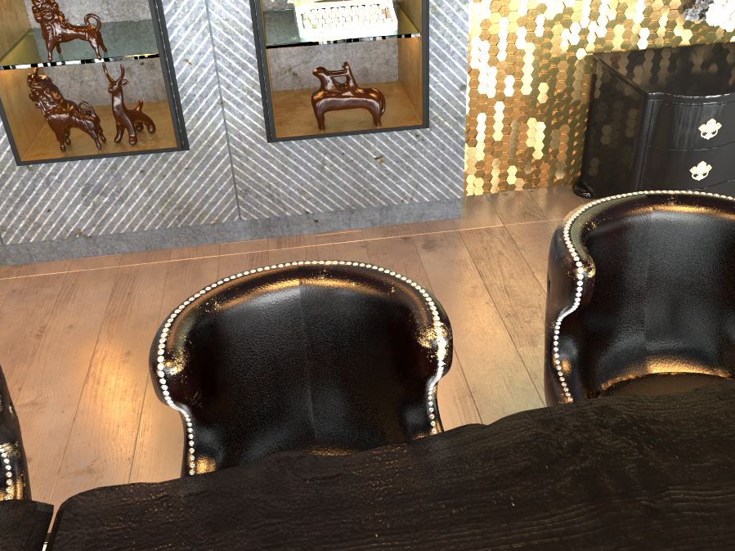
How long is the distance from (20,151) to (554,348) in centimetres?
262

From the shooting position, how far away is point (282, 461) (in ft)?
3.83

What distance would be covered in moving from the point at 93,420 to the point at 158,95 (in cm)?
184

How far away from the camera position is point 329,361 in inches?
53.6

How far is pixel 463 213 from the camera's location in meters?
3.74

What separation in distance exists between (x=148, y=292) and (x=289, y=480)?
2.31m

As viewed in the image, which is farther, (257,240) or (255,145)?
(257,240)

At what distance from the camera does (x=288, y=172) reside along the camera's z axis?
3415 millimetres

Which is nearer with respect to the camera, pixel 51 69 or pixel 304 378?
pixel 304 378

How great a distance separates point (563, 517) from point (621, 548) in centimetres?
9

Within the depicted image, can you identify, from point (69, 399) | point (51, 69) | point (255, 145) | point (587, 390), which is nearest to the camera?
point (587, 390)

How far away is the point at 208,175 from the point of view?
3.37m

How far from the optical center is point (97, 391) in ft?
8.90

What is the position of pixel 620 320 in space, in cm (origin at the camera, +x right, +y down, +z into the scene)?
(54, 10, 155)

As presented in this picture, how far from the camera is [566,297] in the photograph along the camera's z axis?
53.0 inches

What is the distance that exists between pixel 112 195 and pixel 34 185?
13.2 inches

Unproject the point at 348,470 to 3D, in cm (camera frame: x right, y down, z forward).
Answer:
(-3, 31, 114)

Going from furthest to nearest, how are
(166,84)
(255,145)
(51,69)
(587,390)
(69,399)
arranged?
(51,69) → (255,145) → (166,84) → (69,399) → (587,390)

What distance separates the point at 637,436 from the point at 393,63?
298 cm

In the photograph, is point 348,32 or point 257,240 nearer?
point 348,32

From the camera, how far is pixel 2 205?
3.31 metres

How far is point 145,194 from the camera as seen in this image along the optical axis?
3376mm

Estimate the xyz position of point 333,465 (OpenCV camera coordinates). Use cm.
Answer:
(-5, 30, 115)
